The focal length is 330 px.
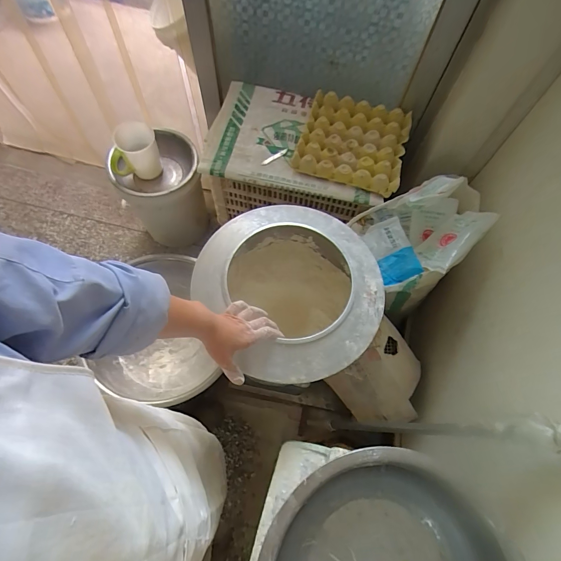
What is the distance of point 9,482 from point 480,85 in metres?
1.114

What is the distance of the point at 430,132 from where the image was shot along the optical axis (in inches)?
40.56

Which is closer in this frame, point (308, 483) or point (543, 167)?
point (308, 483)

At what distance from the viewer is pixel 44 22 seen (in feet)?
5.091

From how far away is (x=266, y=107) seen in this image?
1.057 m

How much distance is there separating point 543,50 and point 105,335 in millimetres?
1003

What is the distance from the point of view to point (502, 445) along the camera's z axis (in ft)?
1.826

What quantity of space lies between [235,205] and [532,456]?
3.125 feet

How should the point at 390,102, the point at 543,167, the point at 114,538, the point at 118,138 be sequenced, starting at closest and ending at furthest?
the point at 114,538, the point at 543,167, the point at 390,102, the point at 118,138

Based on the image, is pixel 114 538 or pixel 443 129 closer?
pixel 114 538

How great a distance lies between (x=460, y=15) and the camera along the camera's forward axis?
0.806m

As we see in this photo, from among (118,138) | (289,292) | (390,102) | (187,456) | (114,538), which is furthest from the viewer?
(118,138)

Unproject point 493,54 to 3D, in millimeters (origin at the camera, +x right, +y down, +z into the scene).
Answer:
(503, -532, 799)

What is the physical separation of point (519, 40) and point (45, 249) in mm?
993

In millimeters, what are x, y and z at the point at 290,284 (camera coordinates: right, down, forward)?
(25, 12, 821)

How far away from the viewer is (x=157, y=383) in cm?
123.8

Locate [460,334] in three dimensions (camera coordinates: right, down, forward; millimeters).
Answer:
(486, 148, 879)

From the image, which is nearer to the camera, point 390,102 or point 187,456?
point 187,456

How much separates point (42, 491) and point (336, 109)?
1.114m

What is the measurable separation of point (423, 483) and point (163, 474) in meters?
0.353

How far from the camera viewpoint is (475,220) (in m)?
0.770

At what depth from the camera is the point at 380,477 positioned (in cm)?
46.9

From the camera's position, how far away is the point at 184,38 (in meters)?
1.074
